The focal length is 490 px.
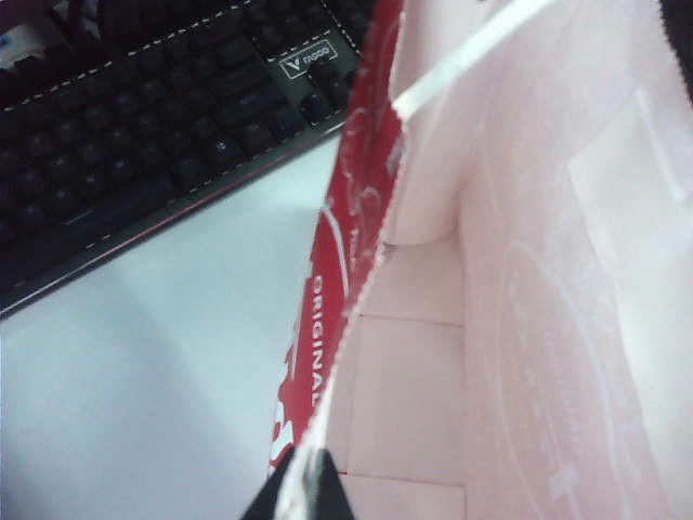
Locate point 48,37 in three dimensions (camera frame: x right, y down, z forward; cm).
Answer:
(-20.7, -15.1, 33.0)

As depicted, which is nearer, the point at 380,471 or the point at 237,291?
the point at 380,471

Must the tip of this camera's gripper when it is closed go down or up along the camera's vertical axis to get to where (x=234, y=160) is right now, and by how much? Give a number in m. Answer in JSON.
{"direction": "up", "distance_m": 0.107}

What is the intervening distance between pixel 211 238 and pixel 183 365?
0.088 meters

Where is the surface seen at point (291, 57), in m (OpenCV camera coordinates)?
(-0.047, -0.150, 0.364)

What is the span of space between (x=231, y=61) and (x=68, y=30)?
4.28 inches

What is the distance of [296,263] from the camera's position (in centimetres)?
34.7

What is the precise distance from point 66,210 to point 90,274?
0.147 ft

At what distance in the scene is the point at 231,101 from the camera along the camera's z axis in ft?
1.128

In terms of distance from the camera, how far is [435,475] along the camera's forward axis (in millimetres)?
269

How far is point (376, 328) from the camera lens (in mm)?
291

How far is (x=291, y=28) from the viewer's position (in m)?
0.370

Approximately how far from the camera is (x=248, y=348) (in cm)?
32.5

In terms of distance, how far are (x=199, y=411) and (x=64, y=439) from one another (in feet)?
0.257

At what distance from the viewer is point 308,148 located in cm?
37.3

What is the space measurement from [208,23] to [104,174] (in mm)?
137

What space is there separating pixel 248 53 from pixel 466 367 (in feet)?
0.866

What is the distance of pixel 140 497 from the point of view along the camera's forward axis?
0.290m

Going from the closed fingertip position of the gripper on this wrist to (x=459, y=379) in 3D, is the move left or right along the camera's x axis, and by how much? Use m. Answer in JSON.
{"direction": "right", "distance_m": 0.069}

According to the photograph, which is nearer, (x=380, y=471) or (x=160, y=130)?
(x=380, y=471)

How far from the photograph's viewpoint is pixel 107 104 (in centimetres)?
32.8

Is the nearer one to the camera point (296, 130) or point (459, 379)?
point (459, 379)

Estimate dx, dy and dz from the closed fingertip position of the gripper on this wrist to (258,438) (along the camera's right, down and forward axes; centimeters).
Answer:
(-5.2, 7.3, 21.3)

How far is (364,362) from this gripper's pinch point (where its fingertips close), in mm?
193

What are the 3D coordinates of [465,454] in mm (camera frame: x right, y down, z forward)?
(60, 106, 270)
